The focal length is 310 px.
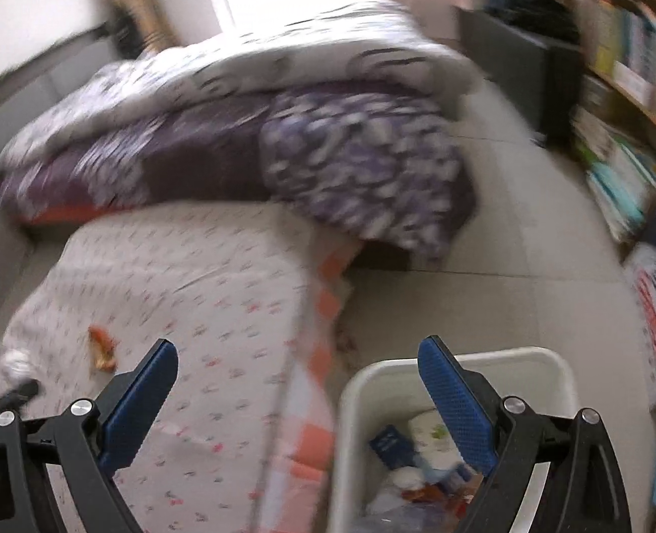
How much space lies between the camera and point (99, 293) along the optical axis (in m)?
0.372

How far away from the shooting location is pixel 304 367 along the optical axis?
12.03 inches

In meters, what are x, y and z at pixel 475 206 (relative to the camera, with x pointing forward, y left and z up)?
(0.479, -0.253, 0.099)

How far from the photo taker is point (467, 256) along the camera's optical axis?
25.77 inches

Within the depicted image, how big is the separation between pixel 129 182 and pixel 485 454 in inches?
26.45

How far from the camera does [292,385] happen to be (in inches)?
10.88

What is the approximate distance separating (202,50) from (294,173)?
45.39 inches

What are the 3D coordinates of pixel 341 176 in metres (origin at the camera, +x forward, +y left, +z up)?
(0.416, -0.020, 0.124)

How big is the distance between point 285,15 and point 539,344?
8.585ft

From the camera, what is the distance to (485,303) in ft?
1.882

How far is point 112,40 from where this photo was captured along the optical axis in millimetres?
1432

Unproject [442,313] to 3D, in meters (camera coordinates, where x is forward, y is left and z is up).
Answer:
(0.579, -0.225, -0.093)

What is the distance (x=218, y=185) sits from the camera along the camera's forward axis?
0.474 metres

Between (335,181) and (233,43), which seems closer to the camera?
(335,181)

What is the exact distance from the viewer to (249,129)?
0.432m

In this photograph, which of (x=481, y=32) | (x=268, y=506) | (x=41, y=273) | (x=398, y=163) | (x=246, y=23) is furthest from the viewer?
(x=246, y=23)

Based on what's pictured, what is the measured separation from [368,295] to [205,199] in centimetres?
36.7

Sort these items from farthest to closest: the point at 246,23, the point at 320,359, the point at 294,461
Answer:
the point at 246,23, the point at 320,359, the point at 294,461

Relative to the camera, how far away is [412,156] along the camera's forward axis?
392mm

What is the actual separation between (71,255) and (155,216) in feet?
0.694

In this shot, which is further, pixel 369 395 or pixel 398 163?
pixel 398 163

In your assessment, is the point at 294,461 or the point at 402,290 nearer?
the point at 294,461

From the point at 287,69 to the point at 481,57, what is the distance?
1467mm
